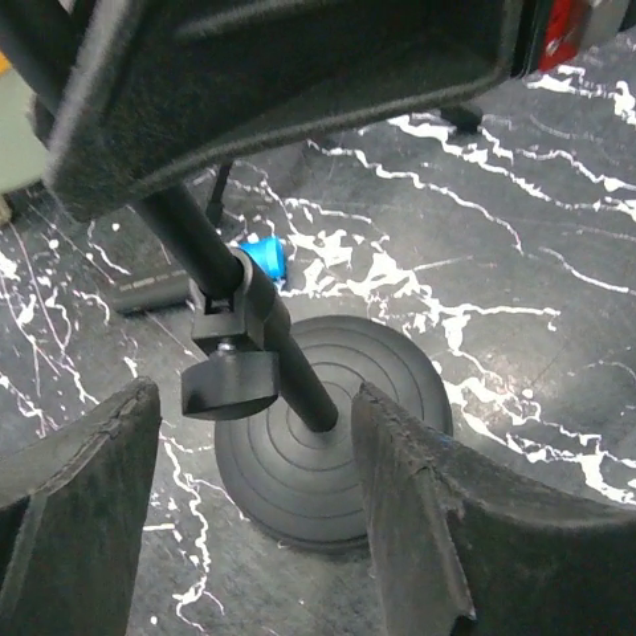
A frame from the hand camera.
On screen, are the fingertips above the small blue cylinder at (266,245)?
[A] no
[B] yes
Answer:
[A] no
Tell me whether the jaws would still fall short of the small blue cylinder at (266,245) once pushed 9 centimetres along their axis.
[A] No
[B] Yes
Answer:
[B] Yes
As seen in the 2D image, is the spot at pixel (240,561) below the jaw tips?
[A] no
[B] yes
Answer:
[B] yes
